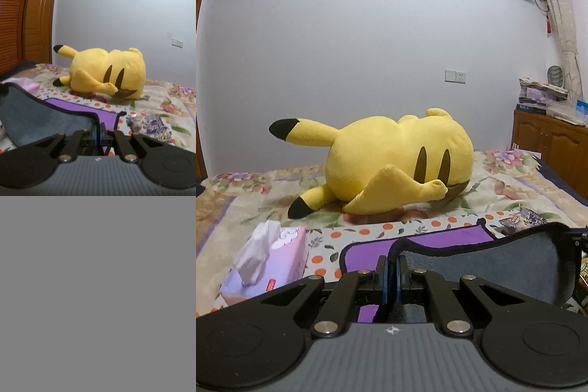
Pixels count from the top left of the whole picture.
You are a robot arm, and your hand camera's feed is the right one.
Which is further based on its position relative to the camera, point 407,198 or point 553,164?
point 553,164

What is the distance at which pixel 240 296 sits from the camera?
0.206 metres

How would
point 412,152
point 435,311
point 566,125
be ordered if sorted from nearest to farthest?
point 435,311 → point 412,152 → point 566,125

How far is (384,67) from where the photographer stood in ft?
4.507

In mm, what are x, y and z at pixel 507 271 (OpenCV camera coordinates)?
(122, 79, 205)

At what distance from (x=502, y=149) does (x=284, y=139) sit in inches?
71.74

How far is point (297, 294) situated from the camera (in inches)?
3.16

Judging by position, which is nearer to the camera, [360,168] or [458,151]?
[360,168]

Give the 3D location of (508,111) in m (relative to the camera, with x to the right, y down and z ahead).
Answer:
(0.997, -0.741, 1.645)

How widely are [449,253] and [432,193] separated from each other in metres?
0.316

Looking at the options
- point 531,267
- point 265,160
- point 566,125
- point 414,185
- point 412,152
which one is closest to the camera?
point 531,267

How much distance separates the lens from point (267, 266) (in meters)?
0.251

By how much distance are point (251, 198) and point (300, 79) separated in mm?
1087

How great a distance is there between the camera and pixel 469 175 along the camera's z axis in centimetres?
56.8

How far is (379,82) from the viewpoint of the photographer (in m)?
1.414

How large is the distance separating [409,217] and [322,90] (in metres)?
1.255

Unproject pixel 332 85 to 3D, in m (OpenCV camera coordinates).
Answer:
(-0.403, -0.760, 1.363)

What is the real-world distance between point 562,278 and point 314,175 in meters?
0.762

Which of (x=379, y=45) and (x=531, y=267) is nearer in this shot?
(x=531, y=267)

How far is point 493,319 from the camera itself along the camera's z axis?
0.191 ft

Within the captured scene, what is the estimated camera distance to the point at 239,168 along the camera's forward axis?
56.93 inches

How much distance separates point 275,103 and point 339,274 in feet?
4.780

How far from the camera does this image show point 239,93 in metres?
1.214
